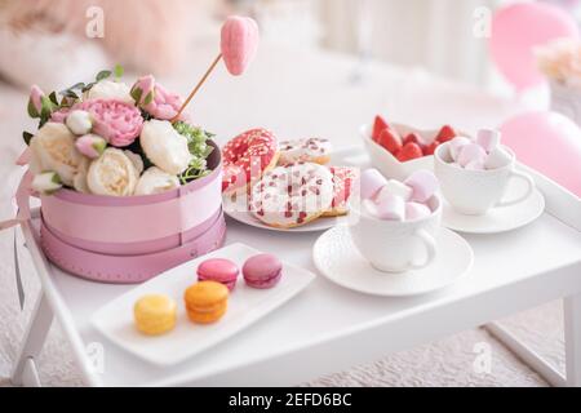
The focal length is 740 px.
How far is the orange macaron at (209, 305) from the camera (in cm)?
82.5
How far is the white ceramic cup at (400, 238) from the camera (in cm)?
89.9
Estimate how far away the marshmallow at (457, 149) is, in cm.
106.6
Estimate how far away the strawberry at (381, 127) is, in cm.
123.8
